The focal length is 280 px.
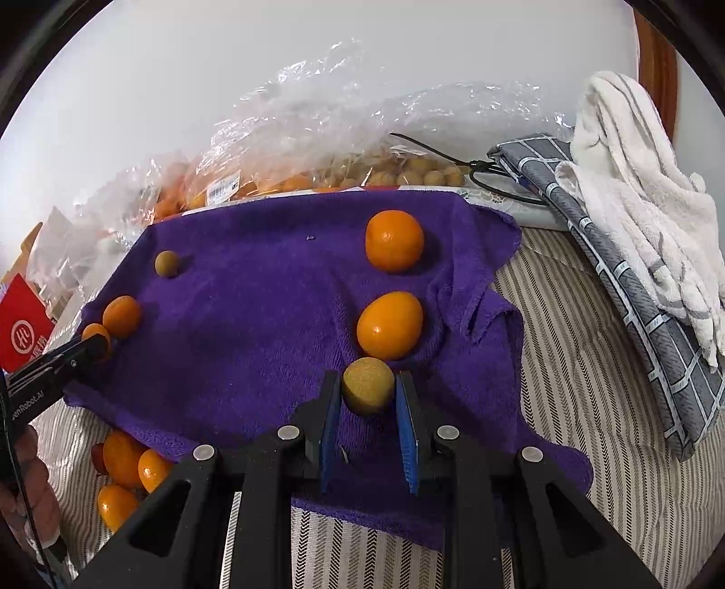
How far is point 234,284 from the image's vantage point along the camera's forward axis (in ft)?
0.667

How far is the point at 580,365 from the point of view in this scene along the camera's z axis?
13.3 centimetres

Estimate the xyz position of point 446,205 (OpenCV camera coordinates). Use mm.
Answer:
(59, -77, 193)

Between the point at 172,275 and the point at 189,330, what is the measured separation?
0.281ft

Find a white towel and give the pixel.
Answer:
(635, 181)

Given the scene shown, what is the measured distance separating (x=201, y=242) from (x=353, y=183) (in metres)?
0.164

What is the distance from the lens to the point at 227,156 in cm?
27.5

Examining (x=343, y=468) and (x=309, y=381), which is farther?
(x=309, y=381)

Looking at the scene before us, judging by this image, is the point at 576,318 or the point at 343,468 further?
the point at 576,318

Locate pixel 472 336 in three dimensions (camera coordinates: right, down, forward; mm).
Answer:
(49, 13, 124)

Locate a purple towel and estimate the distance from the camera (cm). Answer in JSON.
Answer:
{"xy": [272, 317], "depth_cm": 17.7}

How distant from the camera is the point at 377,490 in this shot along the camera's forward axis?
0.101m

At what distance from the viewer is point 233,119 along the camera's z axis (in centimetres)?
27.5

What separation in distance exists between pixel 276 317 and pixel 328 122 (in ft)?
0.736

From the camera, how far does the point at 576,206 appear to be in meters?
0.152

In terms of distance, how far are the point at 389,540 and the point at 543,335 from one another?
145mm

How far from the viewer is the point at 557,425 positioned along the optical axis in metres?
0.114

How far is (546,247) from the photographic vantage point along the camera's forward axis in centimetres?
20.4

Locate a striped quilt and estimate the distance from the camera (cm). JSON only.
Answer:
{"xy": [589, 363], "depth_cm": 13.2}

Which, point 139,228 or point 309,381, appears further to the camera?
point 139,228
